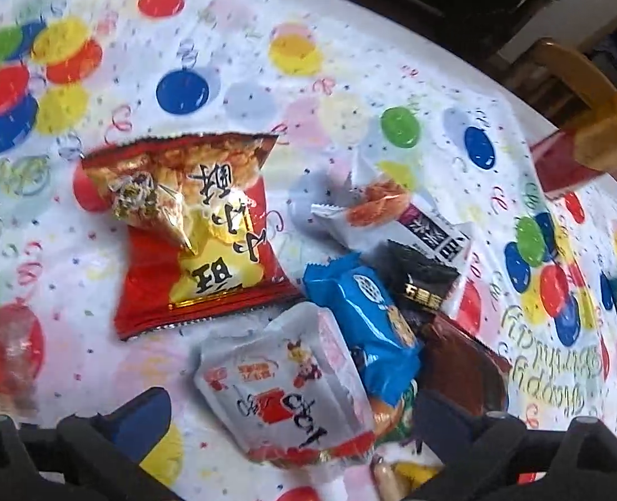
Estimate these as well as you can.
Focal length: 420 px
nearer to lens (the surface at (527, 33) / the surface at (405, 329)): the surface at (405, 329)
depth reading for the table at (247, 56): 0.307m
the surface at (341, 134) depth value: 0.312m
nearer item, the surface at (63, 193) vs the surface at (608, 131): the surface at (63, 193)
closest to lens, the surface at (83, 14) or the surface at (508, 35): the surface at (83, 14)
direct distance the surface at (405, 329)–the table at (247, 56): 0.240m
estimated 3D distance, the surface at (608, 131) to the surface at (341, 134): 0.261m
